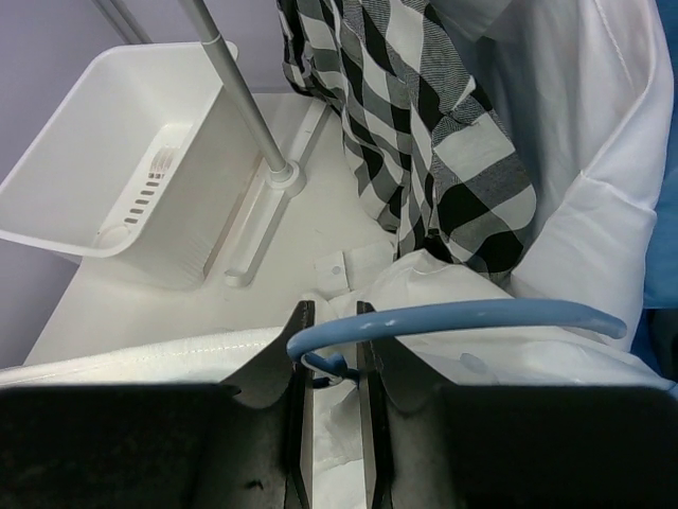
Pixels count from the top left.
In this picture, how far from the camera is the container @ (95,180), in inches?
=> 26.1 in
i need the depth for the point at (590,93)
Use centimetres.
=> 19.2 cm
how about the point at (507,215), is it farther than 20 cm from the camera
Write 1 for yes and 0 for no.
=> 1
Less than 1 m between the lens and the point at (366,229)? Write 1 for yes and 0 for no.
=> 1
